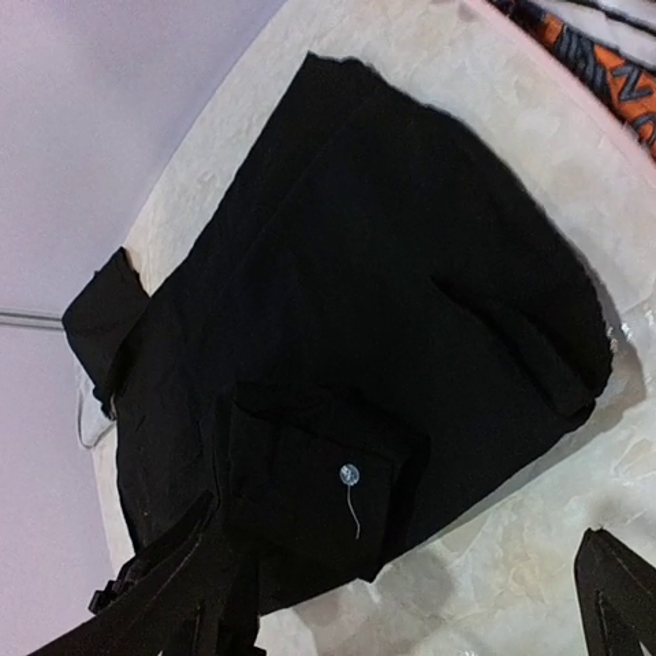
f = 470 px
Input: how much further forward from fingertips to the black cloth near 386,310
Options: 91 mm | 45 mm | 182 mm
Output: 182 mm
